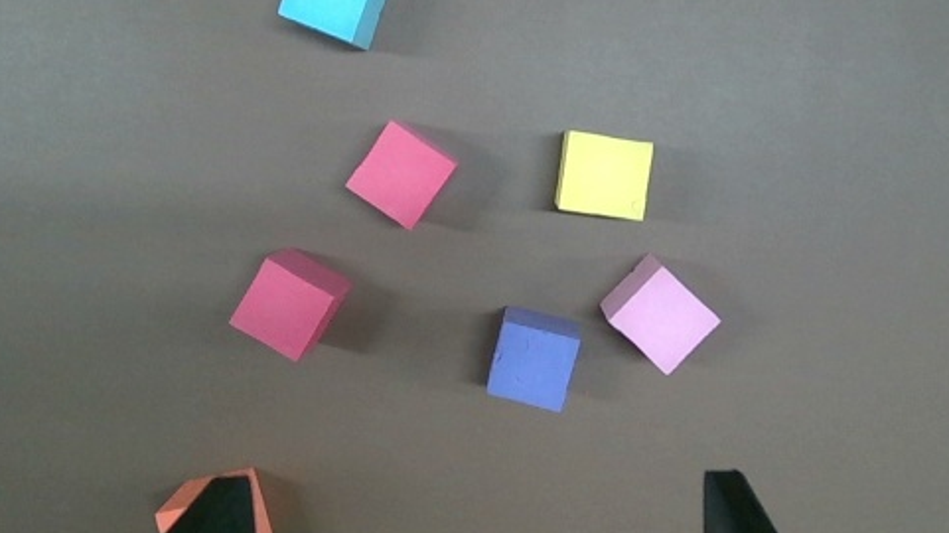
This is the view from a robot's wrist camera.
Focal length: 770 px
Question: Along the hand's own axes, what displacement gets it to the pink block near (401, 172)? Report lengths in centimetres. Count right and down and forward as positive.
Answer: -8.0, -3.6, 40.6

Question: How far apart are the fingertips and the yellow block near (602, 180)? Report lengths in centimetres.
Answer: 41.1

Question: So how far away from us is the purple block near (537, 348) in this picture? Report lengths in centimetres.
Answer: 57.4

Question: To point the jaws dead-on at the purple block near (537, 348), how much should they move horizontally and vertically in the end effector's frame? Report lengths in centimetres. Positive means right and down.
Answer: 2.0, 9.5

